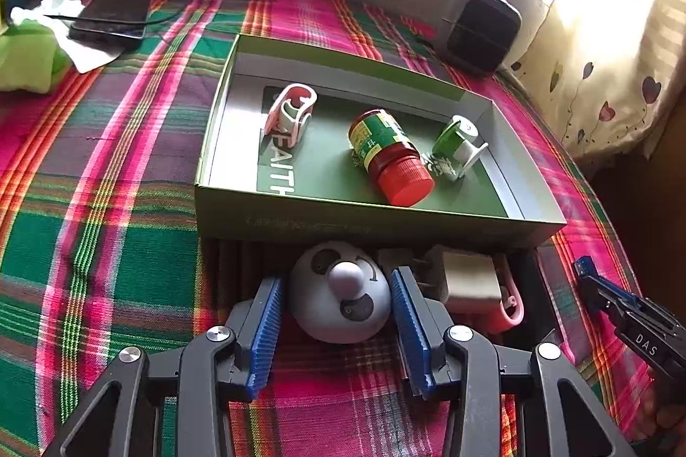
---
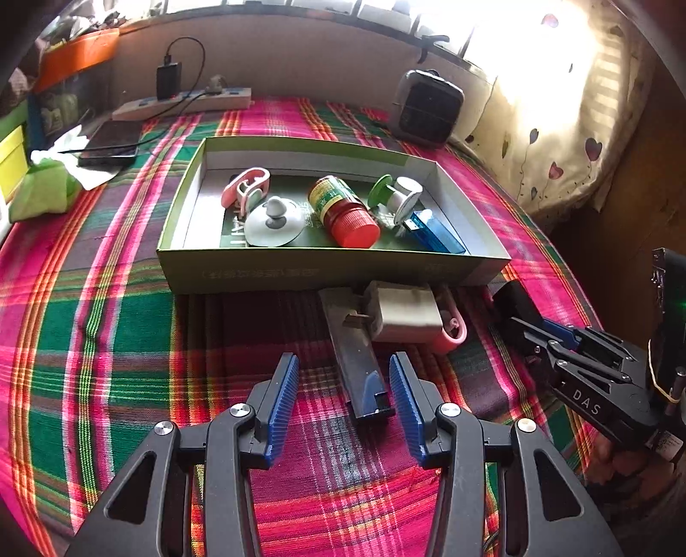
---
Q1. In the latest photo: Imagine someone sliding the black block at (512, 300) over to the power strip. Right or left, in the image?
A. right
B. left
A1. B.

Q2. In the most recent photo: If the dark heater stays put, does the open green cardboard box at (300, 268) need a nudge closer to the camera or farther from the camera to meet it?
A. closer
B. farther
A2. B.

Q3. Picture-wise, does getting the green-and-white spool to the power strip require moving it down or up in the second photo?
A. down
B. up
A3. B.

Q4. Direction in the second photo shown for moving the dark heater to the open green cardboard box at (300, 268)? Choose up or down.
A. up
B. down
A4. B.

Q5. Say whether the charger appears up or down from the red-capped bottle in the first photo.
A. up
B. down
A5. B.

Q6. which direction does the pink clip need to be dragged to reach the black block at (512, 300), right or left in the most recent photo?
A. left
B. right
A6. B.

